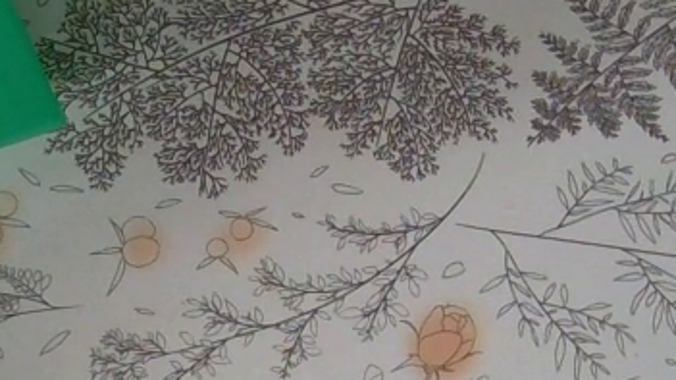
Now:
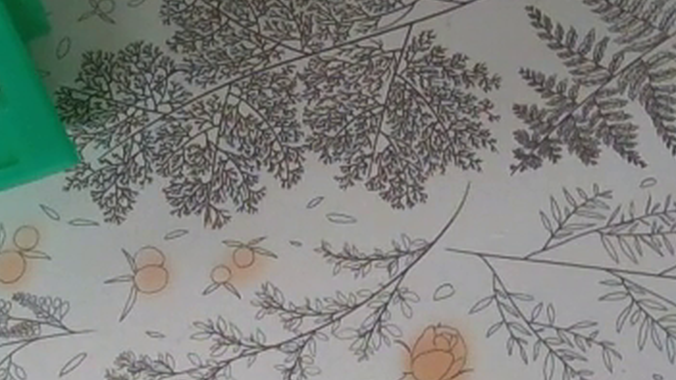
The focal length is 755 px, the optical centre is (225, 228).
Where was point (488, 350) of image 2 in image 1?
[498, 331]
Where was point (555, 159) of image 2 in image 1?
[574, 130]
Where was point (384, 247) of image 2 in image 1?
[391, 222]
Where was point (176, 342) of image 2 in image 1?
[167, 320]
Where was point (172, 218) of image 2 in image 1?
[164, 186]
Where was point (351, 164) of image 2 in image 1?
[358, 132]
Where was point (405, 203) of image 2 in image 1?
[415, 174]
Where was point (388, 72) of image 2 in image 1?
[400, 32]
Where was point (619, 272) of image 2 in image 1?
[636, 252]
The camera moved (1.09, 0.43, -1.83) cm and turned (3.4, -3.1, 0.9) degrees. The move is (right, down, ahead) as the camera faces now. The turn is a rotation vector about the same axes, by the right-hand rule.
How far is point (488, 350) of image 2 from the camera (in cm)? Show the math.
In image 1: (498, 331)
Lens distortion: small
Corrected for the turn = (498, 331) rotated by (-3.4, 3.1, -0.9) degrees = (550, 375)
Parallax in x = 550 - 488 = 62 px
Pixels from centre = 550 - 225 = 325 px
Depth = (focal length * move right - pixels from centre * move ahead) / parallax = (755 * 1.09 - 325 * (-1.83)) / 62 = (822.95 - (-594.75)) / 62 = 1417.7 / 62 = 22.9 cm
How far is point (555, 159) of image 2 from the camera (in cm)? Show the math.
In image 1: (574, 130)
Lens distortion: small
Corrected for the turn = (574, 130) rotated by (-3.4, 3.1, -0.9) degrees = (621, 167)
Parallax in x = 621 - 555 = 66 px
Pixels from centre = 621 - 225 = 396 px
Depth = (focal length * move right - pixels from centre * move ahead) / parallax = (755 * 1.09 - 396 * (-1.83)) / 66 = (822.95 - (-724.68)) / 66 = 1547.63 / 66 = 23.4 cm
